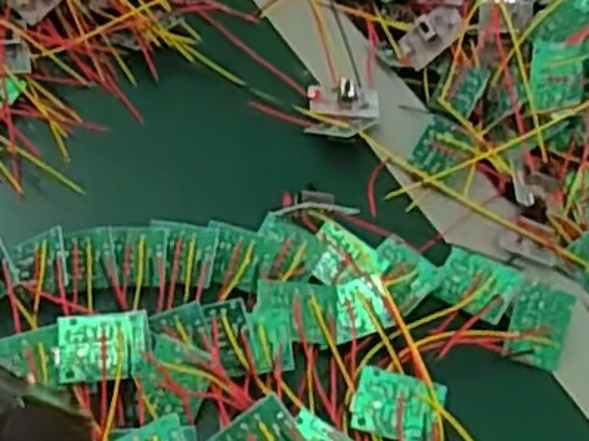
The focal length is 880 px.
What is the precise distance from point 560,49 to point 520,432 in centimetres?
18.4

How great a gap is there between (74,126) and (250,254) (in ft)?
0.395

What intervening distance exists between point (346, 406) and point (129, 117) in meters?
0.187

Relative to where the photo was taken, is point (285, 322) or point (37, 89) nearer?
point (285, 322)

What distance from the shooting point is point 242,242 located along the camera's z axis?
39.3cm

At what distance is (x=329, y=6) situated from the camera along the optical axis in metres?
0.514

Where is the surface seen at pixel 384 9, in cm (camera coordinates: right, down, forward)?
(5.1, -12.1, 50.7)

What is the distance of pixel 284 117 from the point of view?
1.464ft

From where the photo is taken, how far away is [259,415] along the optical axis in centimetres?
33.9

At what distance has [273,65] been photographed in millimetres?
477

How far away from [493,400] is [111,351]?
0.159 m

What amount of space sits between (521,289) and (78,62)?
0.246m

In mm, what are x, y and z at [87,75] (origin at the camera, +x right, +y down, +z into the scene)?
(-109, -77, 453)

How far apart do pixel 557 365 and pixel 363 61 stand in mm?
194

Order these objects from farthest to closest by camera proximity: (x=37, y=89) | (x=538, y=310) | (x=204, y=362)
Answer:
1. (x=37, y=89)
2. (x=538, y=310)
3. (x=204, y=362)

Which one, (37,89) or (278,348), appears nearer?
(278,348)

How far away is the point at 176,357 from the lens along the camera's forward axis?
1.168ft

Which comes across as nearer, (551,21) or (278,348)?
(278,348)

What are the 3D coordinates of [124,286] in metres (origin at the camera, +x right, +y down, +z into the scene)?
(-0.075, 0.029, 0.383)

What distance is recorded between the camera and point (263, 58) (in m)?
0.479

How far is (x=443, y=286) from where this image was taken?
0.406 meters

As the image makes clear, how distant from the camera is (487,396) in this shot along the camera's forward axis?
1.237ft

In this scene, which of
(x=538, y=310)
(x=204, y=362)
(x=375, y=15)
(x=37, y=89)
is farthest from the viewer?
(x=375, y=15)
